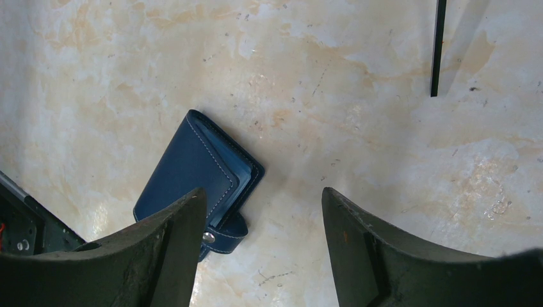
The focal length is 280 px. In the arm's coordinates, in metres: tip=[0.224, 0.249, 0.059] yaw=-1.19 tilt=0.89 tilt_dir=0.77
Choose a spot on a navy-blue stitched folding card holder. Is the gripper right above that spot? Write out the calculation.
Navy-blue stitched folding card holder: pixel (206, 161)
Going straight down, the gripper lands at: (294, 181)
Offset right in the image ≈ -0.054 m
Offset up in the image ≈ 0.014 m
Image right, in the arm's axes = (cos(yaw), sin(yaw)) = (cos(-1.19), sin(-1.19)) = (0.372, -0.928)
Image up, in the arm's axes = (-sin(yaw), cos(yaw)) = (0.928, 0.372)
Move = offset right × image right + offset up × image up = -0.054 × (0.372, -0.928) + 0.014 × (0.928, 0.372) = (-0.007, 0.055) m
Target = tip + move = (0.224, 0.249) + (-0.007, 0.055) = (0.217, 0.304) m
Distance to move = √((-0.007)² + 0.055²) = 0.055 m
Lined up (within 0.02 m)? 0.055 ≥ 0.02, so no
